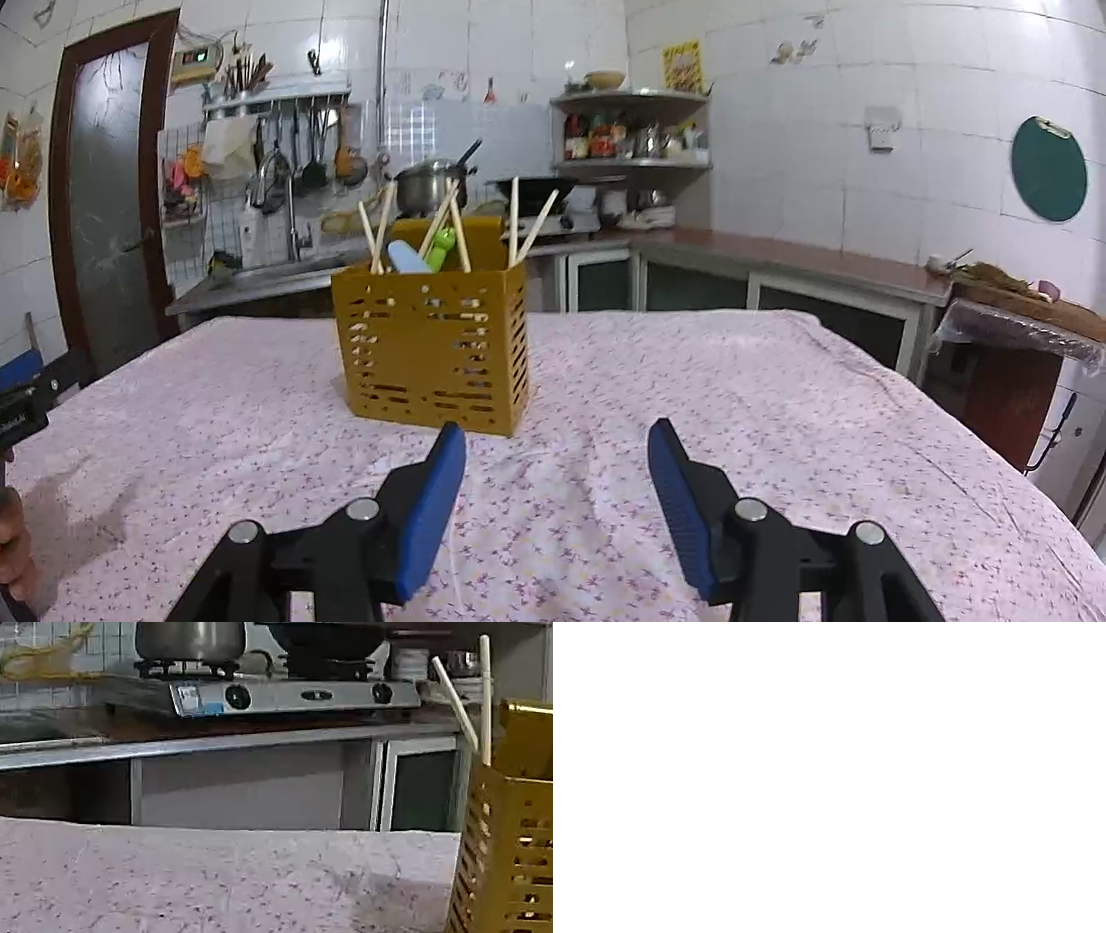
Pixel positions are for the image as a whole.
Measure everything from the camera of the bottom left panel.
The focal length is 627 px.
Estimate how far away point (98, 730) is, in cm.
115.9
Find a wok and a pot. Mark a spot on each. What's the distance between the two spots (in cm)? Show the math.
Wok: pixel (323, 637), depth ~ 146.6 cm
Pot: pixel (192, 622), depth ~ 127.3 cm
Gap in the image plane ~ 31.9 cm
Depth gap = 146.6 - 127.3 = 19.3 cm
Distance = sqrt(gap in the image plane**2 + depth gap**2) = sqrt(31.9**2 + 19.3**2) = 37.3 cm
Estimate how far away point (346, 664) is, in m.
1.47
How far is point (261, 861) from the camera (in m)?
0.51
